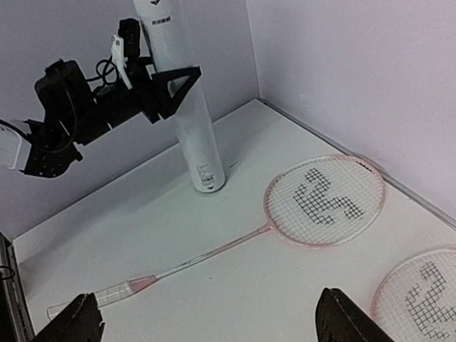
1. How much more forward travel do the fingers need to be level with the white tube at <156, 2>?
0.393 m.
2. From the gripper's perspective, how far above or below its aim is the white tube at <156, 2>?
0.073 m up.
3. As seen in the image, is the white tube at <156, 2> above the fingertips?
Yes.
